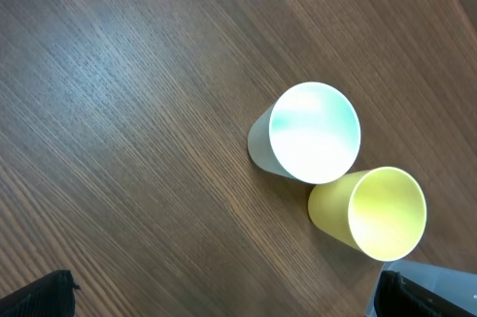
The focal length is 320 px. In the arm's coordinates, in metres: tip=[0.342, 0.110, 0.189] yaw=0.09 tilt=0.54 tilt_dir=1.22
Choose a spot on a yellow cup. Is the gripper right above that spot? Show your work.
Yellow cup: at (367, 207)
Going straight down, the gripper lands at: (170, 216)
Offset right in the picture ≈ 0.190 m
Offset up in the picture ≈ 0.009 m
Picture right, in the arm's axes = (cos(yaw), sin(yaw)) = (cos(0.09), sin(0.09)) = (0.996, 0.090)
Picture up, in the arm's axes = (-sin(yaw), cos(yaw)) = (-0.090, 0.996)
Move = offset right × picture right + offset up × picture up = 0.190 × (0.996, 0.090) + 0.009 × (-0.090, 0.996) = (0.188, 0.026) m
Target = tip + move = (0.342, 0.110) + (0.188, 0.026) = (0.530, 0.136) m
Length of the move = √(0.188² + 0.026²) = 0.190 m
Lined up (within 0.02 m)? 0.190 ≥ 0.02, so no
